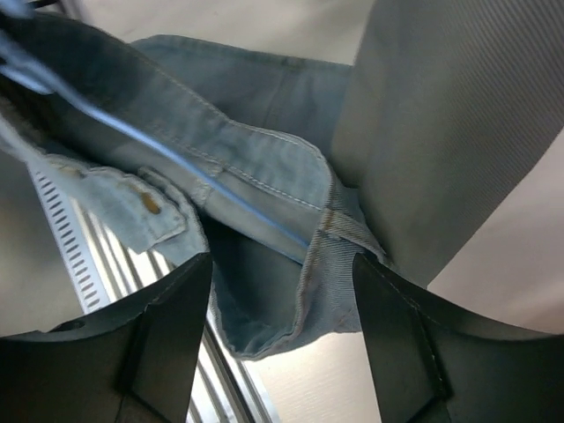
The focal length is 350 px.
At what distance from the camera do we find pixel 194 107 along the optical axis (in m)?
0.243

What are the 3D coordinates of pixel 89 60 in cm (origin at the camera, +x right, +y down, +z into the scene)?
(-12.7, -10.1, 22.1)

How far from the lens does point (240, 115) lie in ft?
1.336

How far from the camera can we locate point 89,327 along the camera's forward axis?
0.072 m

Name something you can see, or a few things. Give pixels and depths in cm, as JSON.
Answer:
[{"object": "grey garment", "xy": [458, 132], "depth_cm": 12.8}]

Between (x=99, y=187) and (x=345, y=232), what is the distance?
163 mm

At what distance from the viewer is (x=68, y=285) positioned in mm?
439

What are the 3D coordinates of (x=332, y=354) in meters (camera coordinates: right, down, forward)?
(0.049, 0.146, 0.360)

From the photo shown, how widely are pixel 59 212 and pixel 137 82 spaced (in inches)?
12.02

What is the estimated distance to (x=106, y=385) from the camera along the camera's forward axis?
62 mm

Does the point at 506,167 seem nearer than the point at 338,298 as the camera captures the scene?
Yes

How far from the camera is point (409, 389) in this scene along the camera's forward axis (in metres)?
0.084

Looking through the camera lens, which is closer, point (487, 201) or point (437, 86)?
point (437, 86)

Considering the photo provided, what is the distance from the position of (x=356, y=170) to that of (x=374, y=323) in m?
0.105

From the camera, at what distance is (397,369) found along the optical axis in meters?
0.093

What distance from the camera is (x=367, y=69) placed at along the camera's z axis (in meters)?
0.152

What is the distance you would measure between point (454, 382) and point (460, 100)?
0.314 ft

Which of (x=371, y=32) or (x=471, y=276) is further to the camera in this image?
(x=471, y=276)
